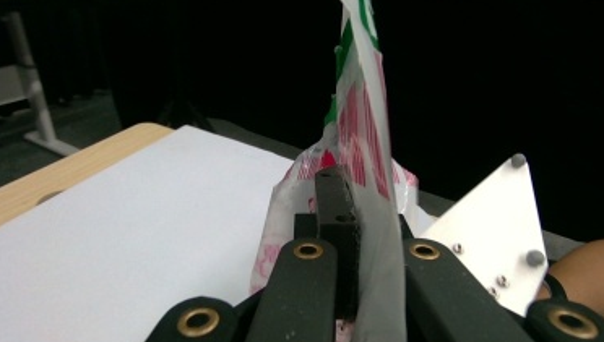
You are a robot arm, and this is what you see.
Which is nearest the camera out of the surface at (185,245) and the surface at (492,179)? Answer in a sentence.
Of the surface at (185,245) and the surface at (492,179), nearest the camera position is the surface at (492,179).
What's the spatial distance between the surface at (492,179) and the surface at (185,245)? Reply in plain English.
Straight-line distance, the surface at (492,179) to the surface at (185,245): 1.1 feet.
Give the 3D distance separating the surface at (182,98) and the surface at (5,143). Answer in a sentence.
The segment joining the surface at (182,98) and the surface at (5,143) has a length of 3.1 feet.
